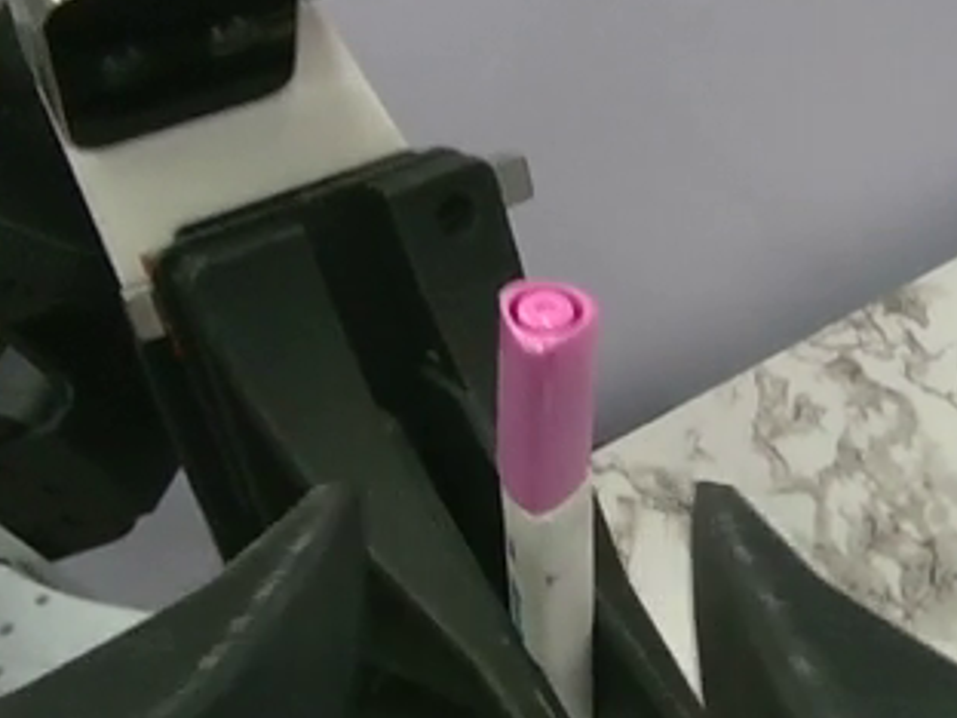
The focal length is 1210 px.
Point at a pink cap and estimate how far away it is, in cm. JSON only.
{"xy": [550, 320], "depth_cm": 14.5}
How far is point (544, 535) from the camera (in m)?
0.165
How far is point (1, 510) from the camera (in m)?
0.343
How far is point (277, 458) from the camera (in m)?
0.193
